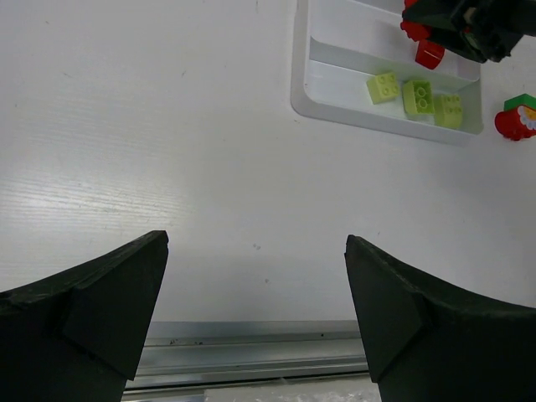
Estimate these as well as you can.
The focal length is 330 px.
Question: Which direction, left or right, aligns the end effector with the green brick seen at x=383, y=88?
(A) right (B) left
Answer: (A) right

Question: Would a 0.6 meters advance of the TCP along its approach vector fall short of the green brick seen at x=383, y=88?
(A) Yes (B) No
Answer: (B) No

